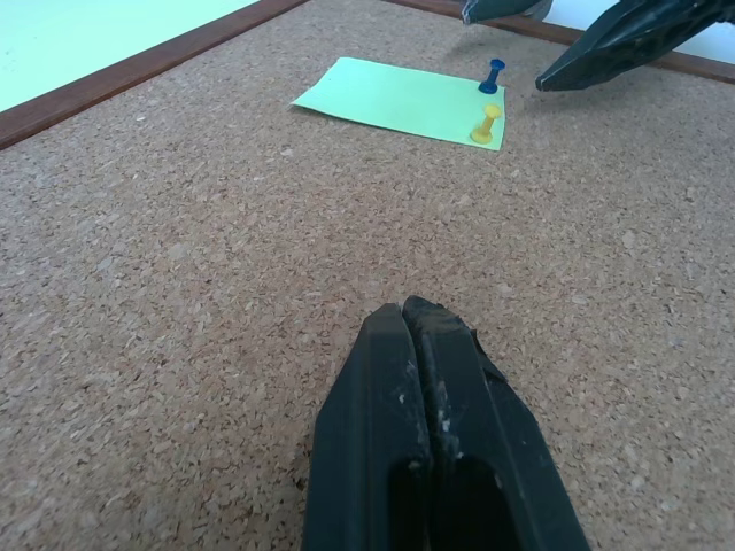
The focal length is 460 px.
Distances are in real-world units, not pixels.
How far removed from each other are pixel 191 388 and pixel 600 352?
3.58 inches

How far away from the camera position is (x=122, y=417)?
0.290 ft

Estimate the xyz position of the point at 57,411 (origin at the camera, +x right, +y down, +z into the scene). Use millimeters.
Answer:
(-61, 26, 89)

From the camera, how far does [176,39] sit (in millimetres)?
206

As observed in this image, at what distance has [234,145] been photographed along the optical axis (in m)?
0.152

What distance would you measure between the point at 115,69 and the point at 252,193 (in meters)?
0.103

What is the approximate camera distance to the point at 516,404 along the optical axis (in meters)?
0.069

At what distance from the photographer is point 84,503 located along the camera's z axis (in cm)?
7.8

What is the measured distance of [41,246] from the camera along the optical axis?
0.117 metres

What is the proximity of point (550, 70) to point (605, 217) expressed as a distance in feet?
0.216

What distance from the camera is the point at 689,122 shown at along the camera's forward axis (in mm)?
180

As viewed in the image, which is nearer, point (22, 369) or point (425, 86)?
point (22, 369)

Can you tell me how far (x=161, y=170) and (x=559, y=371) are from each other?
0.127 metres

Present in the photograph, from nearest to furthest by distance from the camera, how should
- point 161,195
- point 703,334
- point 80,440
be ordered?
point 80,440 → point 703,334 → point 161,195

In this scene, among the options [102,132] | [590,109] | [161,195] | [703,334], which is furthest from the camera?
[590,109]

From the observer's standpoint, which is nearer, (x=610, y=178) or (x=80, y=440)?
(x=80, y=440)

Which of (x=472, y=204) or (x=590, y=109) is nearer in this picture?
(x=472, y=204)

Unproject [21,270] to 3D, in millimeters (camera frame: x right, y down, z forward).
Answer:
(-86, -2, 112)

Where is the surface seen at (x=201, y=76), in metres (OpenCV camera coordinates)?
(-0.068, -0.083, 0.184)

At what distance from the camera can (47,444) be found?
84mm

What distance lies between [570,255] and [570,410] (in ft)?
0.157

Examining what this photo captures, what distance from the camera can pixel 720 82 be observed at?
8.17 inches

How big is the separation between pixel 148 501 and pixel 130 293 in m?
0.050
